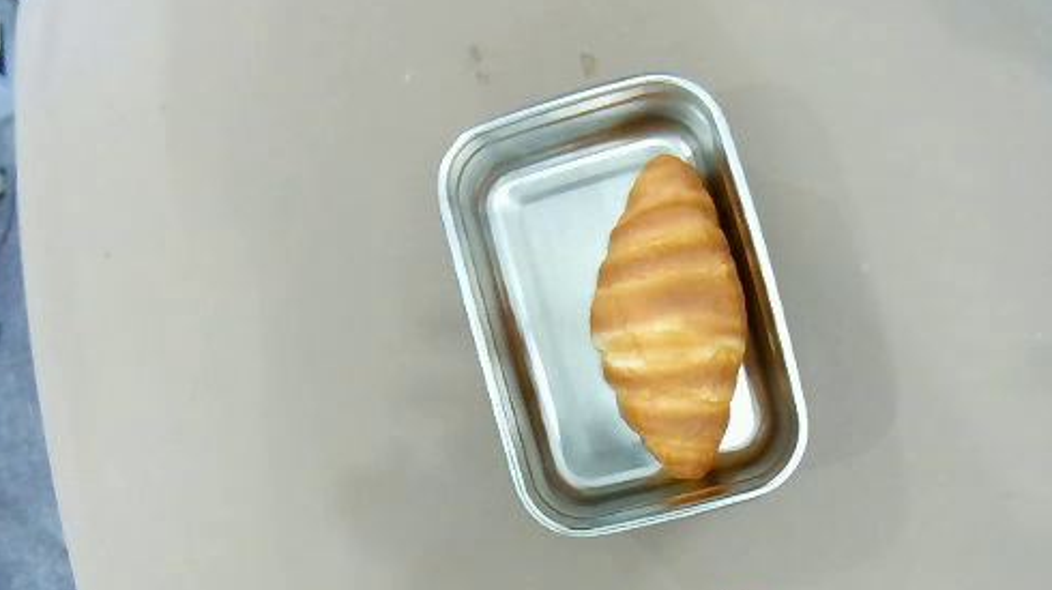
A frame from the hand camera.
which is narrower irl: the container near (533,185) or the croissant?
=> the croissant
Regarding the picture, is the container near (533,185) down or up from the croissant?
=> up
